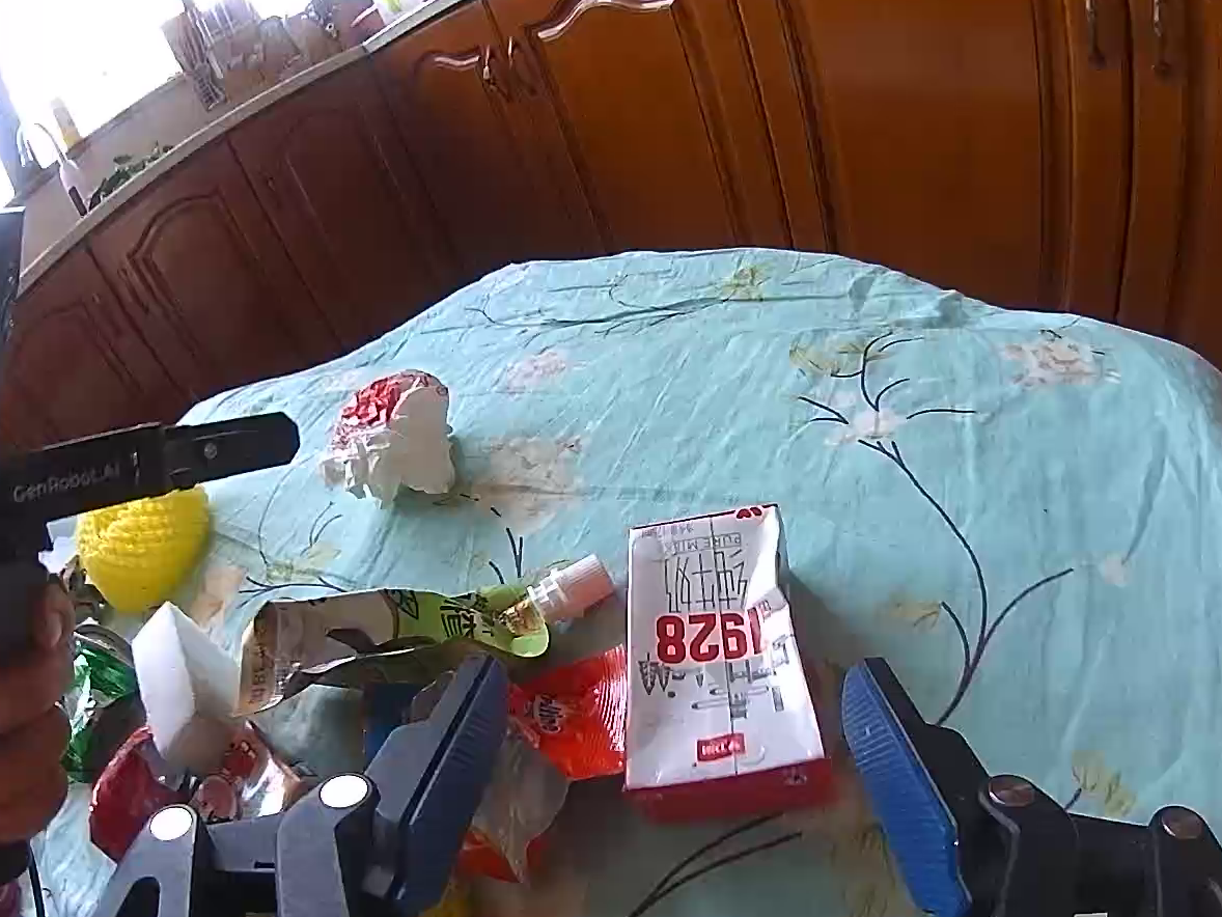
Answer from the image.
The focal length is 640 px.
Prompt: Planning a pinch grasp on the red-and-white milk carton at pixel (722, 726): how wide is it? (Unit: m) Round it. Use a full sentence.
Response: Width-wise, the red-and-white milk carton at pixel (722, 726) comes in at 0.04 m.

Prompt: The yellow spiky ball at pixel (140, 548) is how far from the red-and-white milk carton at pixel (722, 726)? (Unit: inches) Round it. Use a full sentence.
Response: Going straight from the red-and-white milk carton at pixel (722, 726) to the yellow spiky ball at pixel (140, 548) covers 14 in.

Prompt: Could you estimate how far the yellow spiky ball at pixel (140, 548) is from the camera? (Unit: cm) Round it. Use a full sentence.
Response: In this image, the depth of the yellow spiky ball at pixel (140, 548) is roughly 28 cm.

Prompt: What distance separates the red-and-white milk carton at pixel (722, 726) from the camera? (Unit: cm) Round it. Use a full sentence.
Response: Seen from the camera, the red-and-white milk carton at pixel (722, 726) lies at a depth of 14 cm.

